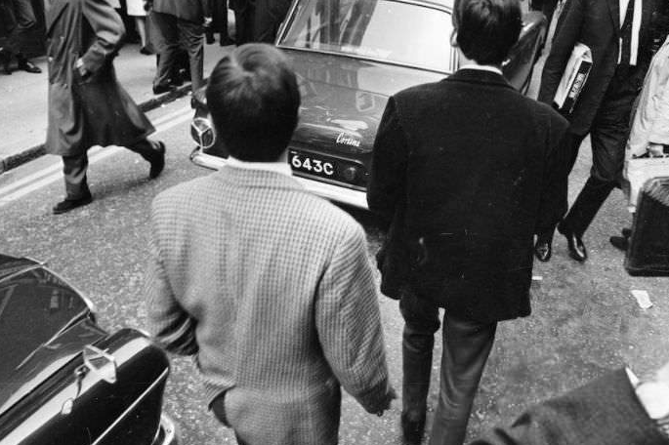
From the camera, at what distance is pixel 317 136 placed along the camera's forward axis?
12.6 ft

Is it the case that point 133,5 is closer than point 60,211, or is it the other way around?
point 60,211

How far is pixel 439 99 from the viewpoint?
186cm

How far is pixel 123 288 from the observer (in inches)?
144

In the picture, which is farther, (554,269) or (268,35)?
(268,35)

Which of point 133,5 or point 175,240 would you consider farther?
point 133,5

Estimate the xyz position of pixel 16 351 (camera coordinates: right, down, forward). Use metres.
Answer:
(-1.02, 0.42, 1.78)

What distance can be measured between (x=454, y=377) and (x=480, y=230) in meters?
0.63

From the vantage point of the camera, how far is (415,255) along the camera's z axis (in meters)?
2.04

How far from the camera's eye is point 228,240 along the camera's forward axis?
4.49ft

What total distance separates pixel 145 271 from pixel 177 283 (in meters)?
2.45

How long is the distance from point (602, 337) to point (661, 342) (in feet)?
1.12

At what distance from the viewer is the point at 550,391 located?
302cm

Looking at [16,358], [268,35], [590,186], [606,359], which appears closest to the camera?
[16,358]

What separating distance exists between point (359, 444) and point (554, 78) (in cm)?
258

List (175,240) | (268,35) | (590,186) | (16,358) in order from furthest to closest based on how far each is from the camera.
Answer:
(268,35) → (590,186) → (16,358) → (175,240)

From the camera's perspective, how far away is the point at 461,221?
6.24 ft

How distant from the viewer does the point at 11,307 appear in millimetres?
1953

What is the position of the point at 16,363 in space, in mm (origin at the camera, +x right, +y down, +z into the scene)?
(-999, 443, 1736)

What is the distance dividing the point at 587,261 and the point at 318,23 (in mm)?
2897

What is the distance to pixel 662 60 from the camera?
3.15 metres

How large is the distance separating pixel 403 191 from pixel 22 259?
5.30 ft

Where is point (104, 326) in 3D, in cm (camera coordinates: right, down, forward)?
(-136, 62, 329)
